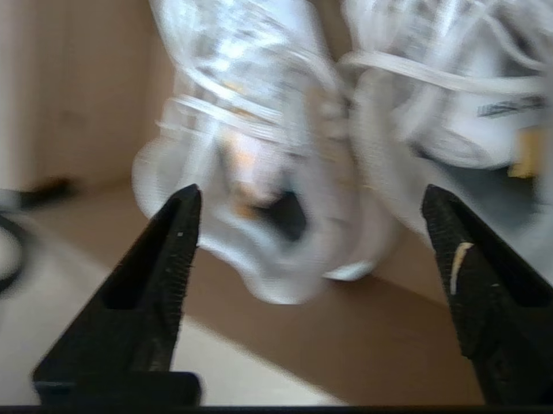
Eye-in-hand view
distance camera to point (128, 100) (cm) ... 29.9
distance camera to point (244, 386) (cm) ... 37.9
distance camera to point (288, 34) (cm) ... 19.3
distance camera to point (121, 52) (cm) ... 27.6
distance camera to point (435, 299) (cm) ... 24.9
